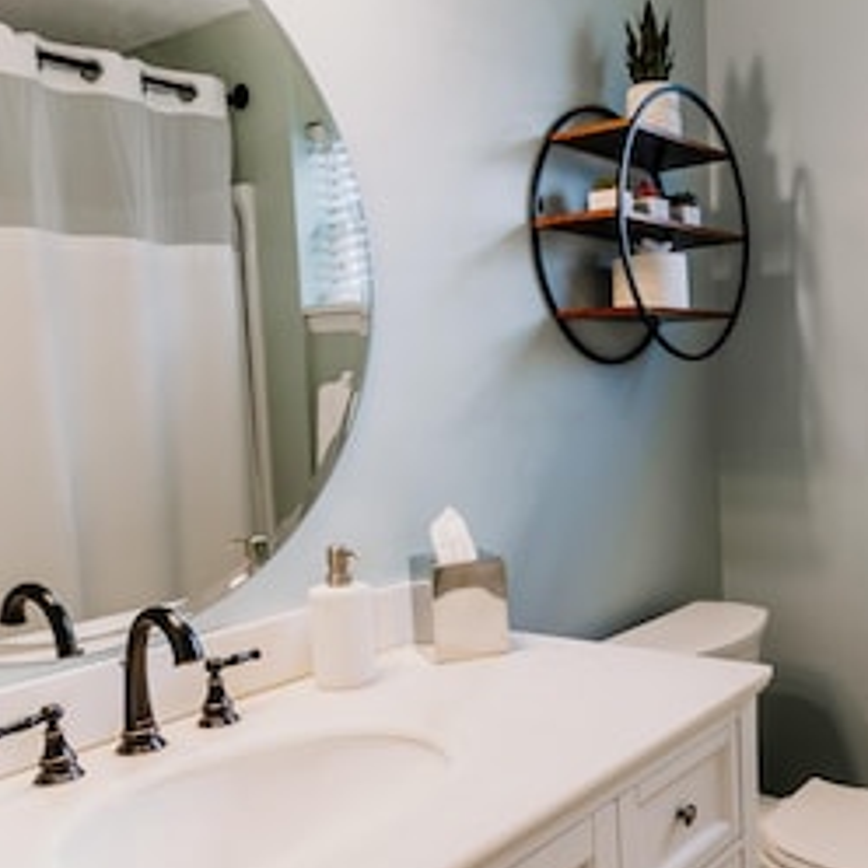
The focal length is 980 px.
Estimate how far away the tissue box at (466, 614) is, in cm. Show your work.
Endpoints: (461, 561), (461, 660)
True size ≈ 14.7 cm
Size in the image = 660 − 561 = 99 px
Depth = focal length × true size / size in the image = 980 × 14.7 / 99 = 145.5 cm
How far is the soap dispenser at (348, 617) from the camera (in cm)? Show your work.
Endpoints: (343, 544), (343, 690)
True size ≈ 19.5 cm
Size in the image = 690 − 544 = 146 px
Depth = focal length × true size / size in the image = 980 × 19.5 / 146 = 130.9 cm
